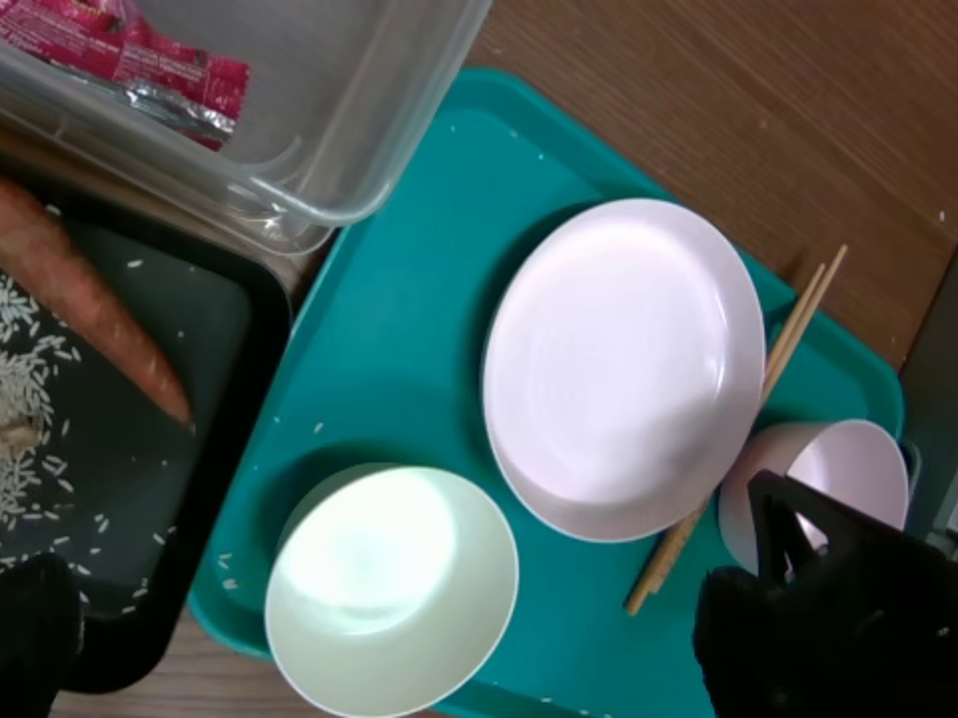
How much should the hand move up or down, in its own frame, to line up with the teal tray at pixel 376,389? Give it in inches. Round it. 3 in down
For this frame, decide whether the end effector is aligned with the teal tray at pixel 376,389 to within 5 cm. no
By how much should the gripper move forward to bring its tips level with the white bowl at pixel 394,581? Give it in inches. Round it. 7 in
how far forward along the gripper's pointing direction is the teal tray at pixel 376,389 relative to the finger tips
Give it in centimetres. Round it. 21 cm
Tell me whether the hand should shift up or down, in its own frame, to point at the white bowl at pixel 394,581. down
